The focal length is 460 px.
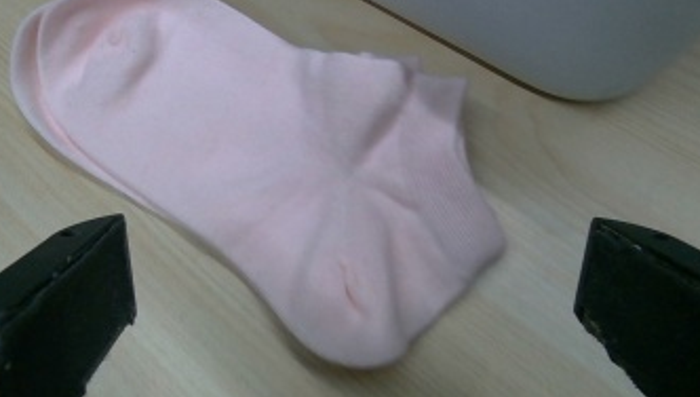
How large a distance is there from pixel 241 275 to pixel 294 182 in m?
0.037

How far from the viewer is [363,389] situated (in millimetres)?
137

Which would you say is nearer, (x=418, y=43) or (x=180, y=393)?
(x=180, y=393)

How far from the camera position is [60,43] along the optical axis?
0.195 m

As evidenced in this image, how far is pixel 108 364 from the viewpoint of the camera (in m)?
0.142

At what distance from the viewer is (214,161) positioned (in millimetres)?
168

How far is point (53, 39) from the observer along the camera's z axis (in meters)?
0.196

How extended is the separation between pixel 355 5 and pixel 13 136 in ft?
0.497

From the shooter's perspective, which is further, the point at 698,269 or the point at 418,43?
the point at 418,43

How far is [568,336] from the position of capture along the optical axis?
0.140 meters

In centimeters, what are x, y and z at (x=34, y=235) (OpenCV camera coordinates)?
(-11.7, 1.4, 16.0)

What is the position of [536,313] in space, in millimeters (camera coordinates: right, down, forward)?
(56, 35, 143)

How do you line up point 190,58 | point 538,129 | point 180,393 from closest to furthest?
point 180,393
point 538,129
point 190,58

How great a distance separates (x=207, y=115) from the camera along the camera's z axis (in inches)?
6.94

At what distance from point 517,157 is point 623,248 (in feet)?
0.289

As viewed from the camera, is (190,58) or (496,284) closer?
(496,284)

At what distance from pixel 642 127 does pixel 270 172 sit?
12.9 centimetres

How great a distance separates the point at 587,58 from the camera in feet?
0.490

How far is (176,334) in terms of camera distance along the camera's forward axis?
14.5 centimetres

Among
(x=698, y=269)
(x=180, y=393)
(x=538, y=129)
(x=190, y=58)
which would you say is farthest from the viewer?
(x=190, y=58)

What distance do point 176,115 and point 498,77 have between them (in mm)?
125

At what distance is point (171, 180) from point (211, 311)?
52 mm

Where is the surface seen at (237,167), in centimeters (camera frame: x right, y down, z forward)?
(-4.2, -1.1, 16.7)
